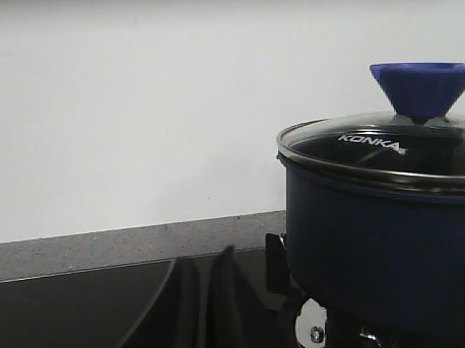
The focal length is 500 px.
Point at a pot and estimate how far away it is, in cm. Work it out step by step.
Pixel: (408, 226)
Opposite edges: (403, 64), (403, 332)
Span in pixels = 332 − 64 = 268 px
True span ≈ 14.2 cm
Distance from the camera = focal length × true span / span in pixels = 500 × 14.2 / 268 = 26.5 cm
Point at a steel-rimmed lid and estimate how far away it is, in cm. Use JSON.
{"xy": [401, 161], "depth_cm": 24.8}
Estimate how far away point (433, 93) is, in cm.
27.5
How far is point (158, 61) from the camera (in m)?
0.527
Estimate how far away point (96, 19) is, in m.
0.506
